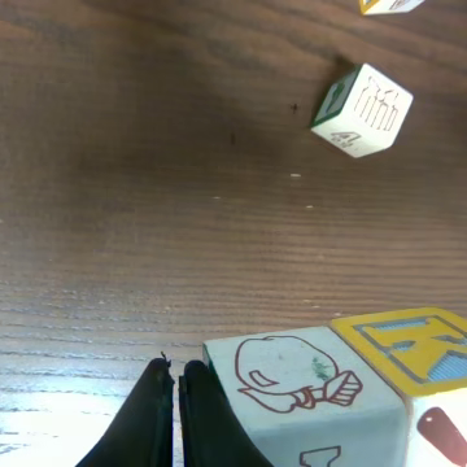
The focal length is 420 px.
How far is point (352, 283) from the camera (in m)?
0.22
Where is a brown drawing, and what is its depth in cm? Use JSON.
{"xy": [289, 375], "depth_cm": 8.7}
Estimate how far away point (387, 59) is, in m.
0.23
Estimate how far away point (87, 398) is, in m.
0.19
